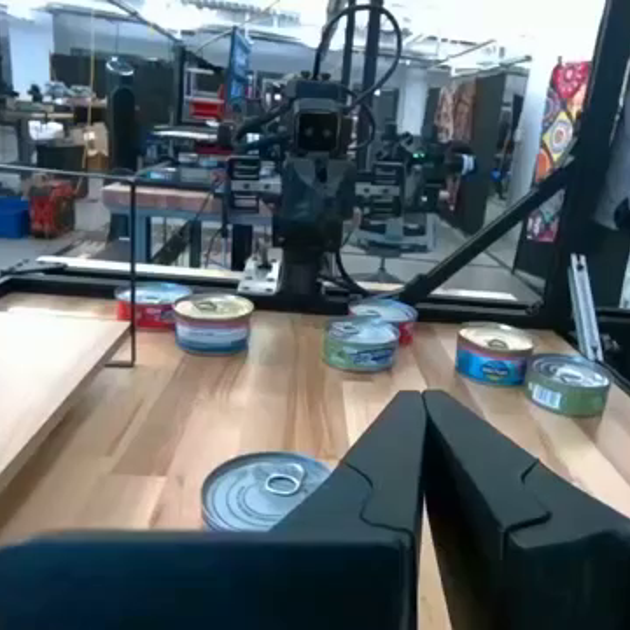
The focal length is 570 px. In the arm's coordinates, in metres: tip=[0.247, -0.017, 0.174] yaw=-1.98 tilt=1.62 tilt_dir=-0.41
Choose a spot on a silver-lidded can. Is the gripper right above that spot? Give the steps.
Silver-lidded can: pixel (263, 490)
Going straight down, the gripper lands: below the image
Error right in the image ≈ -0.066 m
Error up in the image ≈ 0.211 m
Image right, in the arm's axes = (cos(yaw), sin(yaw)) = (cos(-1.98), sin(-1.98)) = (-0.398, -0.917)
Image up, in the arm's axes = (-sin(yaw), cos(yaw)) = (0.917, -0.398)
Move = error right × image right + error up × image up = -0.066 × (-0.398, -0.917) + 0.211 × (0.917, -0.398) = (0.220, -0.023) m
Target = tip + move = (0.247, -0.017) + (0.220, -0.023) = (0.467, -0.040) m
Distance to move = √(0.220² + (-0.023)²) = 0.221 m
Lined up (within 0.02 m)? 0.221 ≥ 0.02, so no
